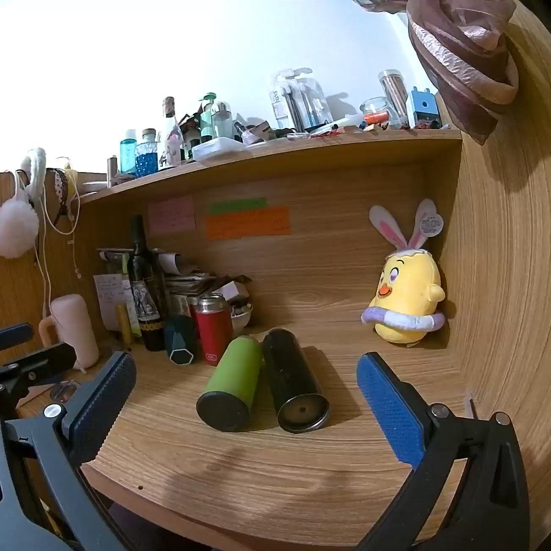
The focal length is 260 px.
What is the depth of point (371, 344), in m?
0.462
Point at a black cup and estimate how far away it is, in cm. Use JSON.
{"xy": [293, 377], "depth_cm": 30.4}
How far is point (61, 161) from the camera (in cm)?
46.4
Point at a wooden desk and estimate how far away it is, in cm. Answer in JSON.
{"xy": [272, 475], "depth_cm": 21.8}
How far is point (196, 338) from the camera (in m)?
0.509
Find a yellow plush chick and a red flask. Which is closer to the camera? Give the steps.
Yellow plush chick: at (407, 305), depth ≈ 37.7 cm
Red flask: at (213, 329), depth ≈ 44.5 cm
Compare the depths: 37.7 < 44.5
Answer: yellow plush chick
